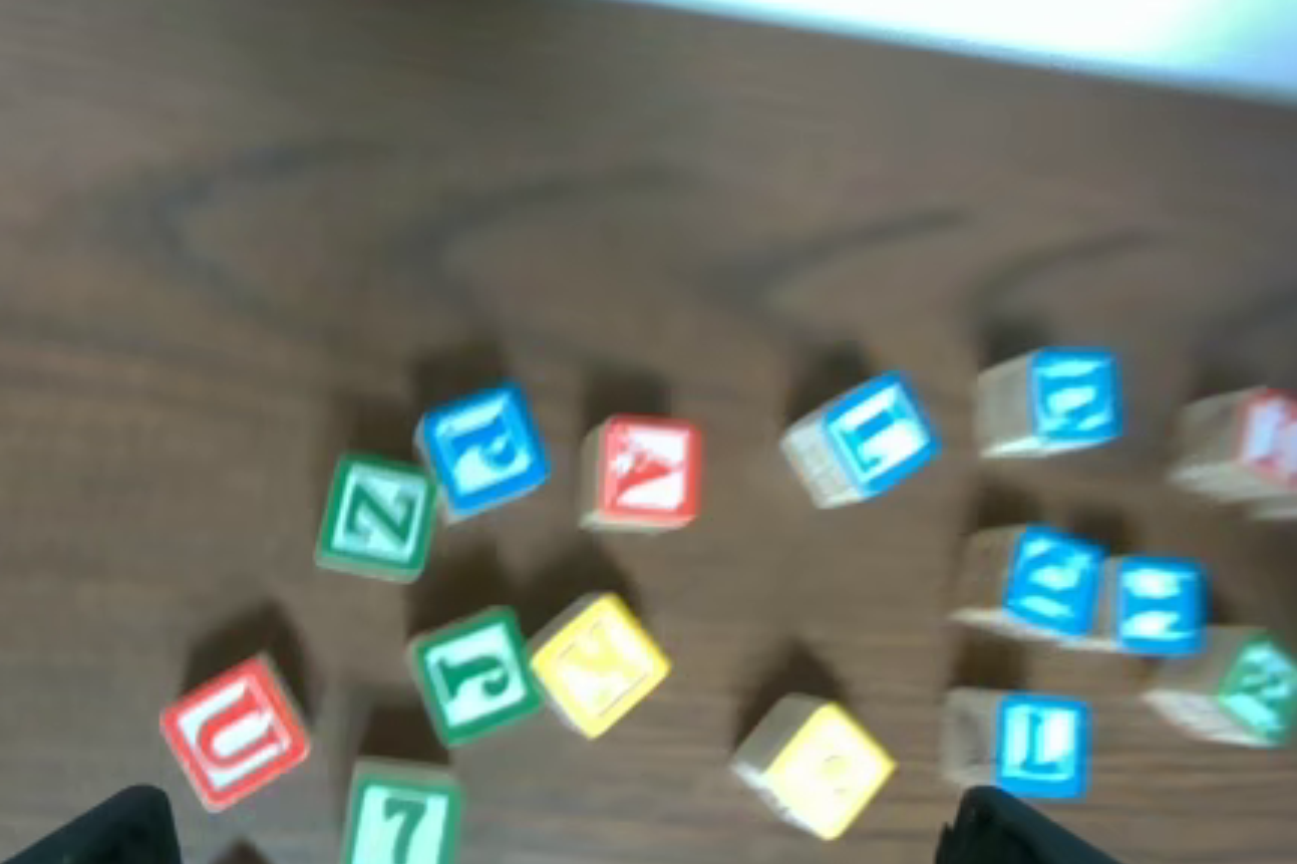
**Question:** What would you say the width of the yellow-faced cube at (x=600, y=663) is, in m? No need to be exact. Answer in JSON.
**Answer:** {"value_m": 0.03}

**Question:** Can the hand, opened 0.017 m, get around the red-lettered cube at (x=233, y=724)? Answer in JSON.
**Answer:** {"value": false}

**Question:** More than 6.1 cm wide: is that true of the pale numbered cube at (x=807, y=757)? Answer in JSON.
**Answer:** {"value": false}

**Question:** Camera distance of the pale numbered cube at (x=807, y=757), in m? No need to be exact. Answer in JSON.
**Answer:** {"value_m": 0.29}

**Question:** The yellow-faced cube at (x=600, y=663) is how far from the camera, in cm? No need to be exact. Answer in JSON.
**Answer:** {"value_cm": 29}

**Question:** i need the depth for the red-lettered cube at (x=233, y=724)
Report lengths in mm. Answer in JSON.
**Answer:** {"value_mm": 263}

